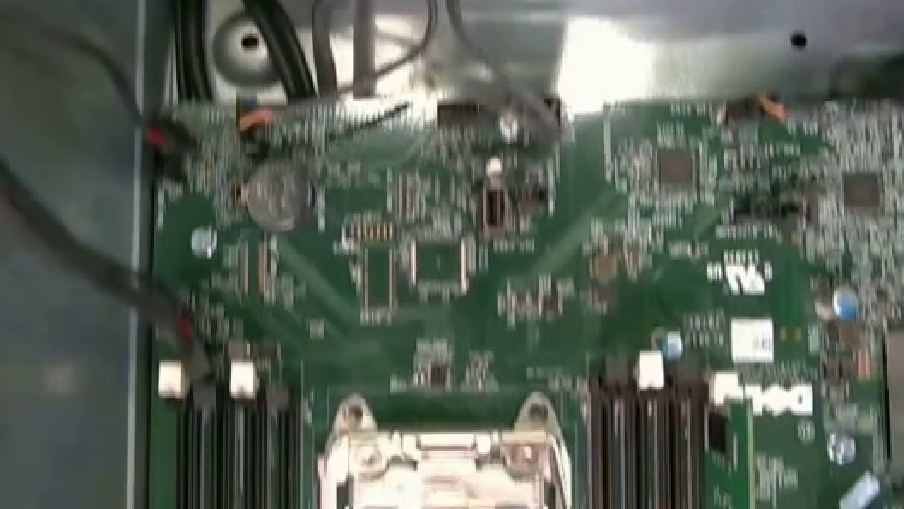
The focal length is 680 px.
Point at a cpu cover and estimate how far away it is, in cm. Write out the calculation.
Position in the image: (447, 467)
Opposite edges: (319, 506), (573, 504)
Span in the image = √((573 - 319)² + (506 - 504)²) = 254 px
Physical span ≈ 7.6 cm
Distance = focal length · physical span / span in the image = 680 · 7.6 / 254 = 20.3 cm
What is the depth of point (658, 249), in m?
0.208
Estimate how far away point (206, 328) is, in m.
0.208
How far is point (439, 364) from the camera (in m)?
0.206
